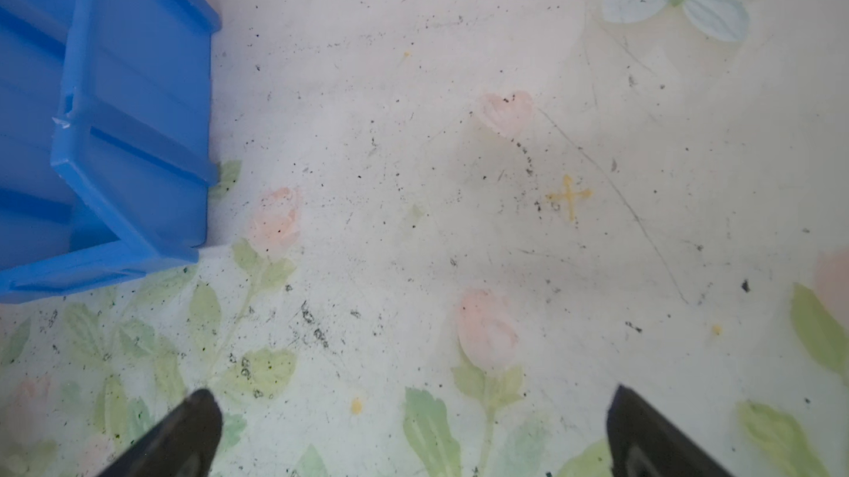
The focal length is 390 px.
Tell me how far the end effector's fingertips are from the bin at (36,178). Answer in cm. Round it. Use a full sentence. The separation between the fingertips and the bin measures 36 cm.
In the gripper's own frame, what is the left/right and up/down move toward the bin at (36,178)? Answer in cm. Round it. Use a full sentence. In the tool frame, pointing the fingers straight at the bin at (36,178) calls for a shift of 29 cm left and 5 cm down.
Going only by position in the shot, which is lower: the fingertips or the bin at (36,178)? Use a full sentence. The fingertips are lower in the shot.
